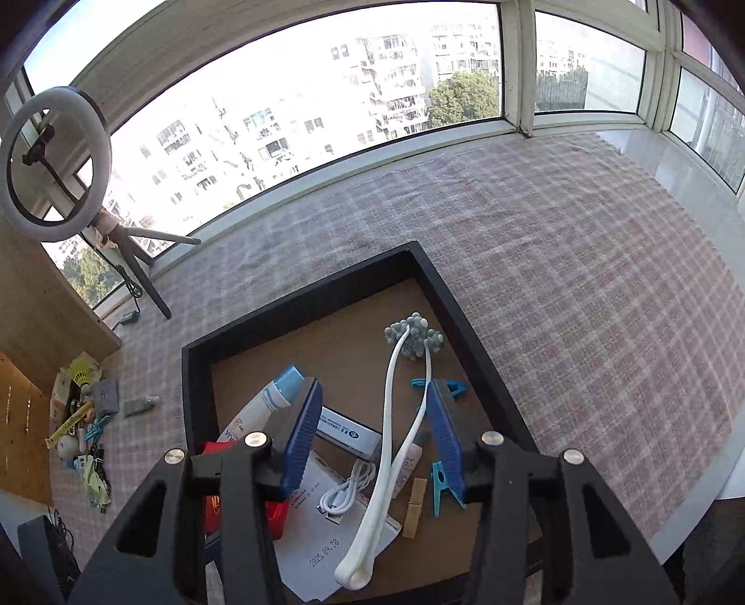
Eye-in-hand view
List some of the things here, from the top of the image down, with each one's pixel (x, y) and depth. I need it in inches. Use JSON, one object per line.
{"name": "black tray", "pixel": [348, 286], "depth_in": 12.5}
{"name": "blue plastic clothespin", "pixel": [457, 388], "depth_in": 10.1}
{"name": "white tube with blue cap", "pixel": [280, 393], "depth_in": 10.5}
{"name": "white small box", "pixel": [363, 441], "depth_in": 7.6}
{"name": "blue plastic clothespin", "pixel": [440, 482], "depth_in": 8.3}
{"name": "wooden clothespin", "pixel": [419, 487], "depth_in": 8.4}
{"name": "white usb cable", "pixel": [338, 500], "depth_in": 7.3}
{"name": "red pouch", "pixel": [276, 513], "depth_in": 6.7}

